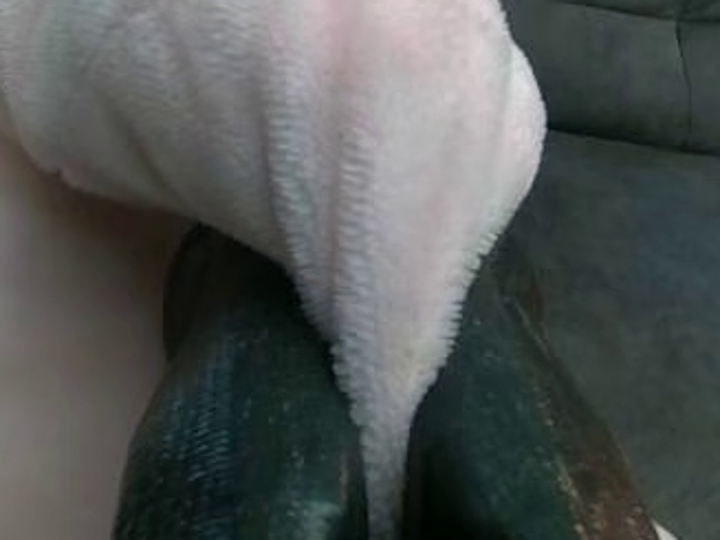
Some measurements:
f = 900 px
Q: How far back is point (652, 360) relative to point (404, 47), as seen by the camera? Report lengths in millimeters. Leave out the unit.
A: 553
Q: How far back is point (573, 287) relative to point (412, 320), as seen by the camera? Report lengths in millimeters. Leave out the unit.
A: 593
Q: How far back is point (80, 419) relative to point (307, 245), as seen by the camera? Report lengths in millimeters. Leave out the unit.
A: 36
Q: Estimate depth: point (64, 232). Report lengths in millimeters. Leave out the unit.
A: 100
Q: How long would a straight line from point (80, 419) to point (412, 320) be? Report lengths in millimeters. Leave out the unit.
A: 52
